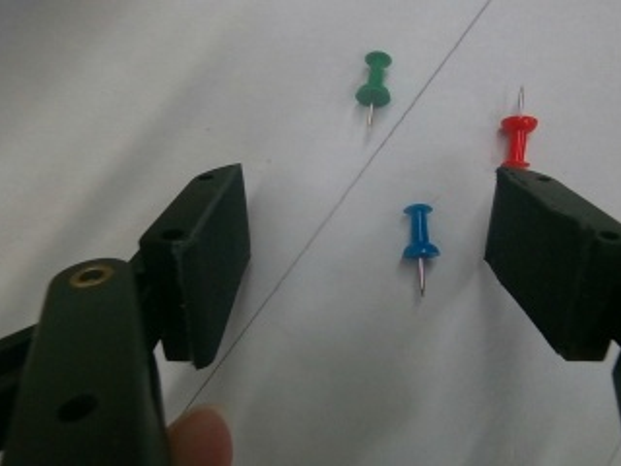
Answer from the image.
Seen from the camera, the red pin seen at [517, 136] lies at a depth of 4.3 inches.
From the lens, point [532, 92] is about 4.6 inches away.
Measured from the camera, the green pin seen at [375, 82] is 4.4 inches away.
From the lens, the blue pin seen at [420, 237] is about 4.1 inches away.
